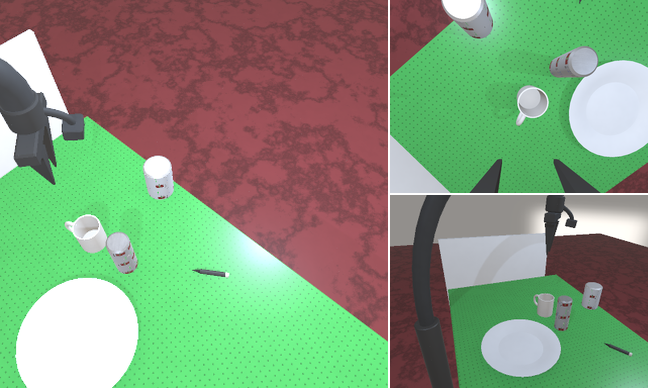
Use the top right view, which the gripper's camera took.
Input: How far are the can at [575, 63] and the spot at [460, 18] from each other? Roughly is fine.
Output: The distance is about 213 mm.
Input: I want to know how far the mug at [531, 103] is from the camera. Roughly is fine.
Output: Its depth is about 367 mm.
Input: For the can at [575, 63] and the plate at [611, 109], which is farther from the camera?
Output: The plate is more distant.
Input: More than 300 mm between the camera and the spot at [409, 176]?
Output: yep
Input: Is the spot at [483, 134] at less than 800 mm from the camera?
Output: yep
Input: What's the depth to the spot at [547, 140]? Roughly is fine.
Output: It's about 388 mm away.
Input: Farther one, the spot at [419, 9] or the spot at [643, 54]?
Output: It's the spot at [419, 9].
